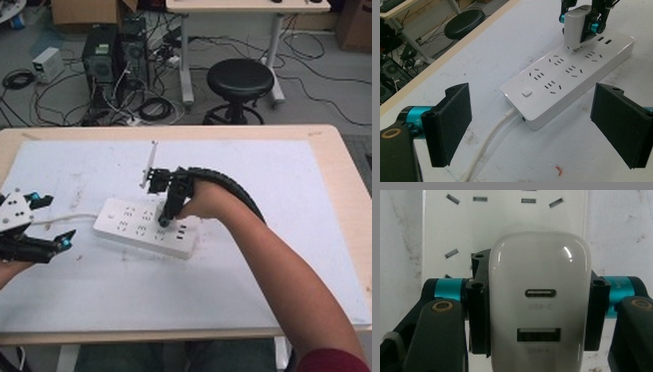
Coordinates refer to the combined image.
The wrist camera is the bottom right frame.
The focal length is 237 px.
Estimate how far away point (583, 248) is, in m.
0.077
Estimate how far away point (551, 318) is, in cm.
8.0
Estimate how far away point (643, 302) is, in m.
0.075
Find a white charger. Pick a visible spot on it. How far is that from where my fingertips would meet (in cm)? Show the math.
Where the fingertips would meet: pixel (528, 295), depth ~ 11.2 cm
White charger: pixel (539, 309), depth ~ 7.9 cm
Forward = object depth - fingertip depth = 7.9 - 11.2 = -3.3 cm
Right of the fingertips ~ 0.1 cm
Down from the fingertips ~ 0.3 cm
Straight-line distance = sqrt(forward**2 + right**2 + down**2) = sqrt((-3.3)**2 + 0.1**2 + 0.3**2) = 3.3 cm
